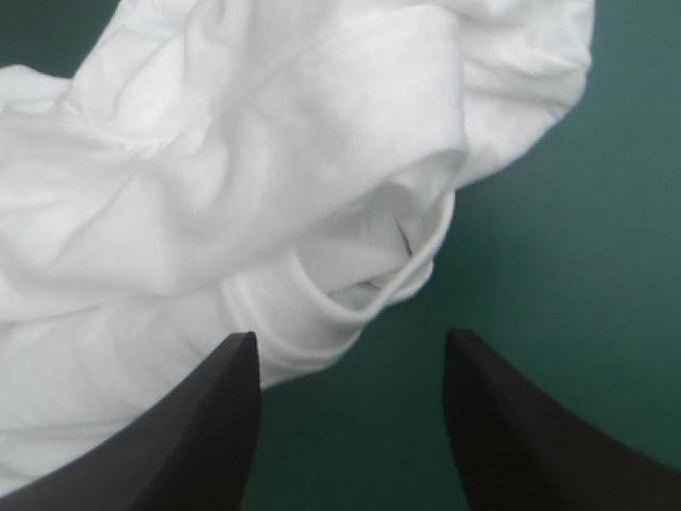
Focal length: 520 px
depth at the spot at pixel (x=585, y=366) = 188 mm
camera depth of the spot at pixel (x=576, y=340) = 187 mm
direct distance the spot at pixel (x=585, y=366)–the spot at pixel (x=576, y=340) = 10 mm
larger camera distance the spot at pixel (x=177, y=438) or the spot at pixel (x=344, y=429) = The spot at pixel (x=344, y=429)
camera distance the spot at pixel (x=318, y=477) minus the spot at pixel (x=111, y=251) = 46 mm
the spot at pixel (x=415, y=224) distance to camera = 185 mm
